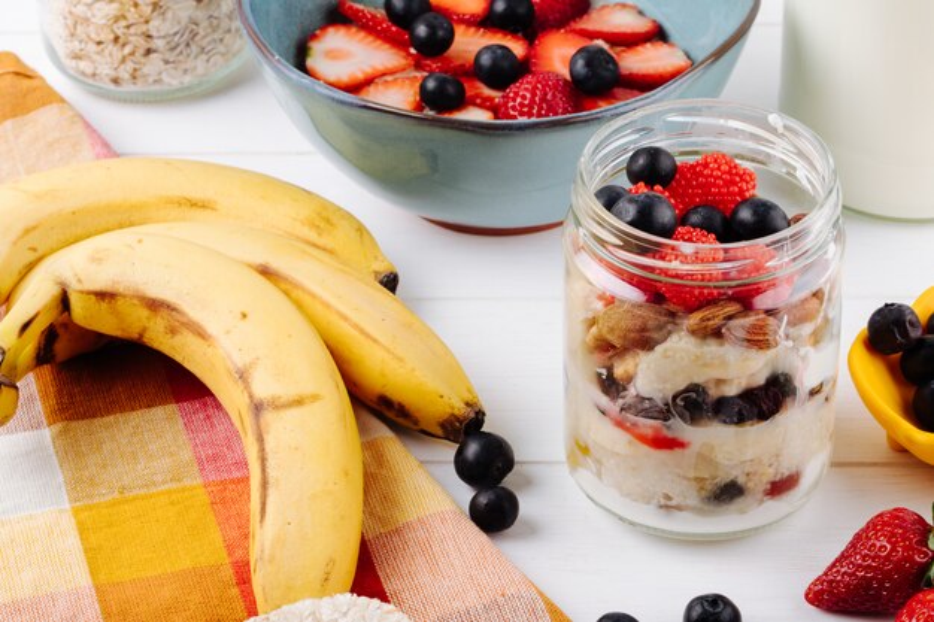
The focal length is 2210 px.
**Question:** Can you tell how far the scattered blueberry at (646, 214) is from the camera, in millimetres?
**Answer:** It's about 605 millimetres away.

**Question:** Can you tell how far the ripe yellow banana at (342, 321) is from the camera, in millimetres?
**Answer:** It's about 673 millimetres away.

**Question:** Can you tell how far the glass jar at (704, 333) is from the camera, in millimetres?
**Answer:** It's about 598 millimetres away.

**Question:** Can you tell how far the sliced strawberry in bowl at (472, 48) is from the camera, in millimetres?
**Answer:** It's about 785 millimetres away.

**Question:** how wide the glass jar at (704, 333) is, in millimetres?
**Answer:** 76 millimetres wide.

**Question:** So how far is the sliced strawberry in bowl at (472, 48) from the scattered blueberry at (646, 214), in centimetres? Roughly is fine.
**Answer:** Roughly 20 centimetres.

